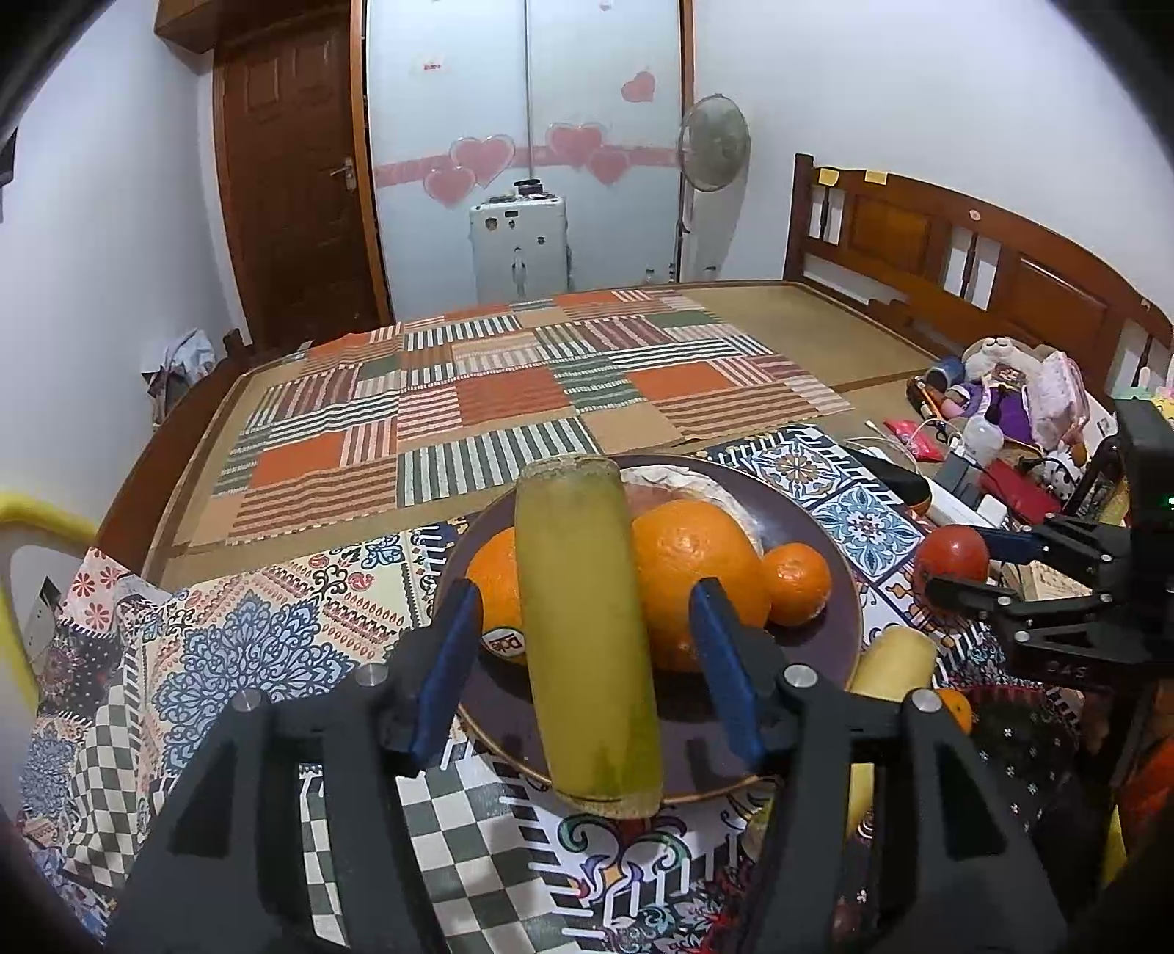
Figure out whether the dark brown plate at (844, 588) or the sticker at (502, 641) is nearer the camera.
I'd say the sticker.
Would the long green-yellow stalk at (584, 632) make it through a 0.7 inches-wide passage? Reply YES or NO.
NO
Of the two, the patterned cloth at (242, 654) and the patchwork cover at (514, 390), which one is farther back?
It would be the patchwork cover.
